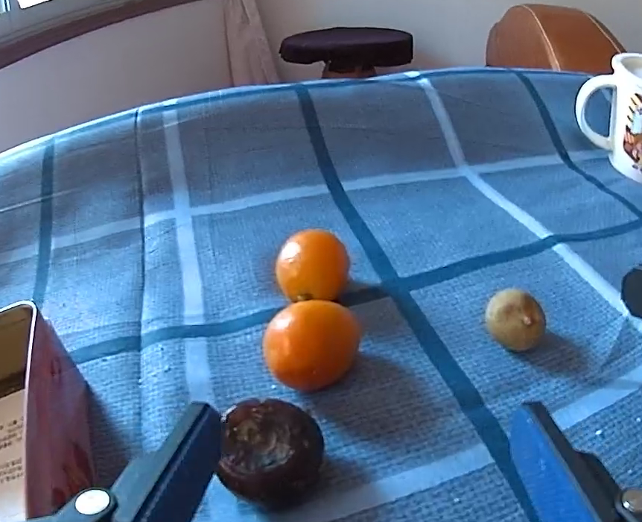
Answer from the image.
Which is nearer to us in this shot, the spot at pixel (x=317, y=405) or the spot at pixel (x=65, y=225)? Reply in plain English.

The spot at pixel (x=317, y=405), by the look of it.

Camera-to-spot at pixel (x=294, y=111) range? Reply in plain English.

Somewhere near 33.7 centimeters.

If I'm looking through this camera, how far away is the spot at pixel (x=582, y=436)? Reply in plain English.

I'd say 15.1 centimeters.

